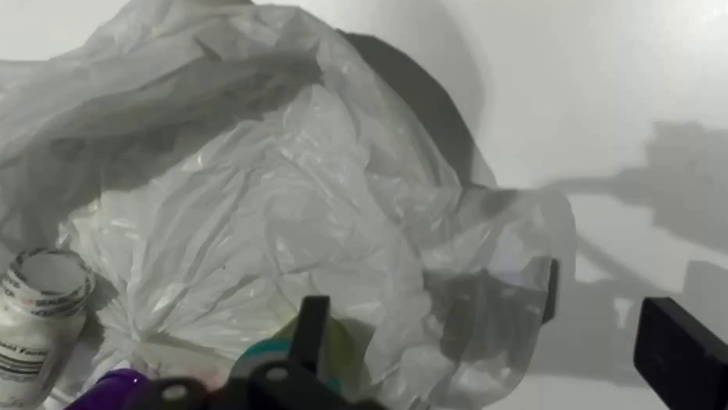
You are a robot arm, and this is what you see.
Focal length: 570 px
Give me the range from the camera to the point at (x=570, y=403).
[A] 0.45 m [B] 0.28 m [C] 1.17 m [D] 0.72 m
B

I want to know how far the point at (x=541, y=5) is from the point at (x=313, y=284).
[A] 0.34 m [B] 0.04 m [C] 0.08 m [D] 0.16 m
D

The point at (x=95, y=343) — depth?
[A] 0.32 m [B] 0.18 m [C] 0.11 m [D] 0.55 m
A

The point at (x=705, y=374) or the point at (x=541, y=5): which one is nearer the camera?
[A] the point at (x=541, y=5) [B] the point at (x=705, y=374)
B

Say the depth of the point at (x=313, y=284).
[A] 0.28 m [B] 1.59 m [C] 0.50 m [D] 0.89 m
A

